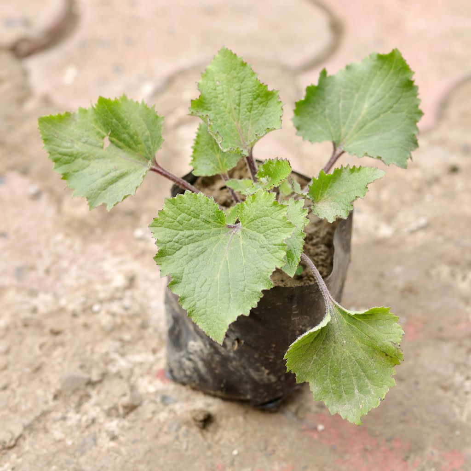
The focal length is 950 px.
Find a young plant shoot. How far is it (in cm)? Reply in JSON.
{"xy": [262, 203], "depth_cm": 46.2}
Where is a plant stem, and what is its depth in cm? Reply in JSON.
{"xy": [318, 279], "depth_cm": 48.6}
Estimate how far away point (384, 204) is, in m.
0.712
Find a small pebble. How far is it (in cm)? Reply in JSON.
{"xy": [73, 381], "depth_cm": 58.1}
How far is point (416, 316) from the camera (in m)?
0.635
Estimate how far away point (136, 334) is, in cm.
62.1
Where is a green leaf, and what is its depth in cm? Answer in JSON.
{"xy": [220, 255], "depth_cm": 46.5}
